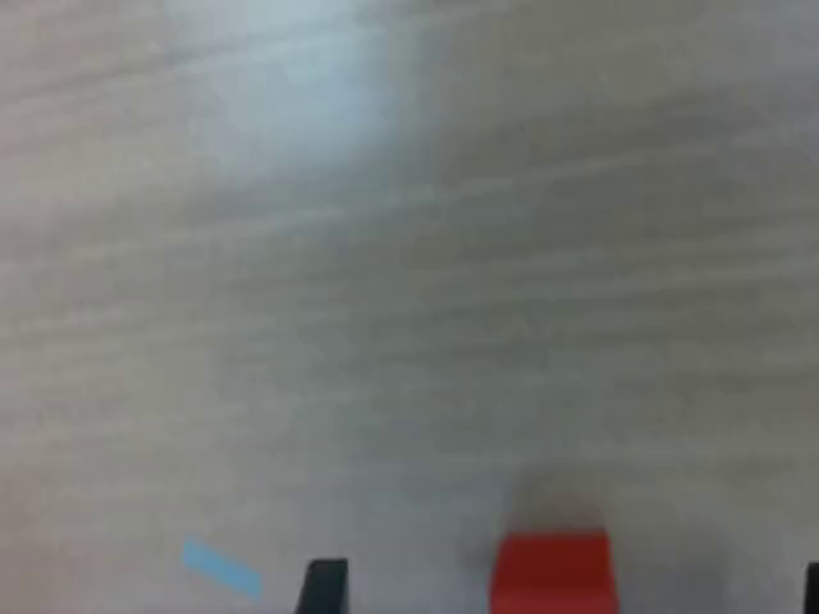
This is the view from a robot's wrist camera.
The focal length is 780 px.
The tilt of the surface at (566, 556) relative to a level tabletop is 88 deg.
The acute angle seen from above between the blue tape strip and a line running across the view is 22 deg.
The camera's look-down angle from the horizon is 71 deg.
